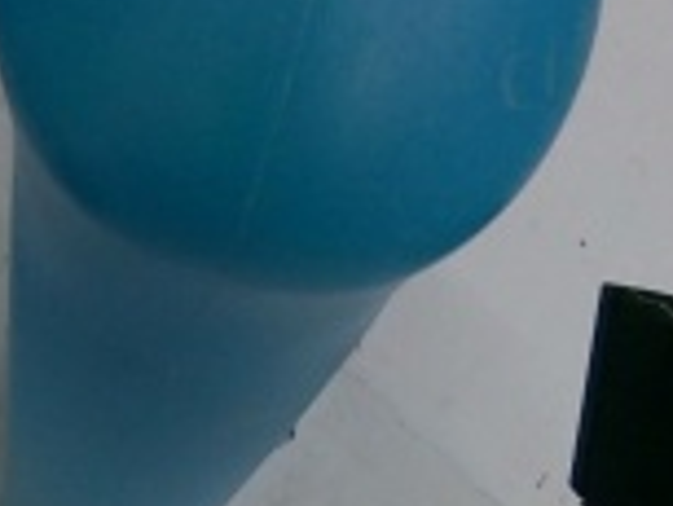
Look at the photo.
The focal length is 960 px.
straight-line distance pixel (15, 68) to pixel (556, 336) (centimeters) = 21
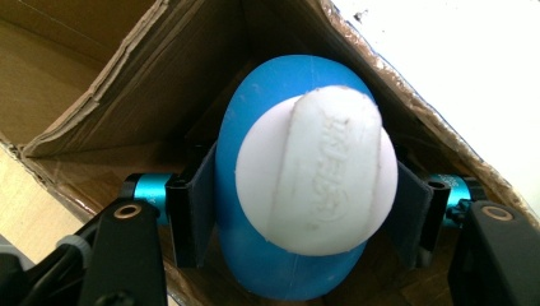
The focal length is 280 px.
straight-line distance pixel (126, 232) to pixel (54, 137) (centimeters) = 5
